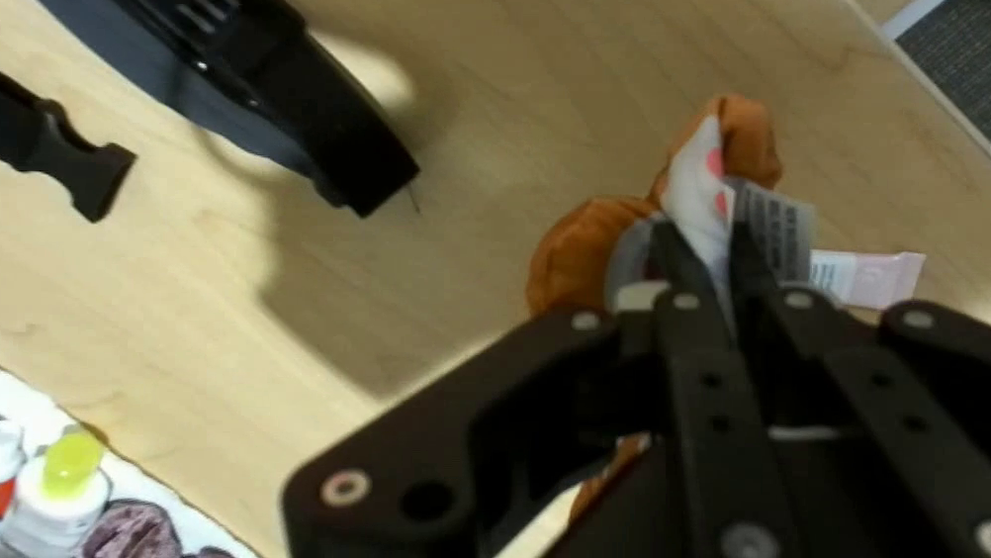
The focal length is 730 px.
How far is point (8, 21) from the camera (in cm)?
26.9
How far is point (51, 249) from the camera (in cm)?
31.4
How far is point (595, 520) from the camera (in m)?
0.08
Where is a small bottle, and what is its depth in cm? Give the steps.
Position in the image: (62, 482)
Endpoints: (20, 471), (95, 521)
Span in the image = √((95 − 20)² + (521 − 471)²) = 90 px
Real span ≈ 4.2 cm
Depth = focal length × real span ÷ span in the image = 730 × 4.2 ÷ 90 = 34.1 cm
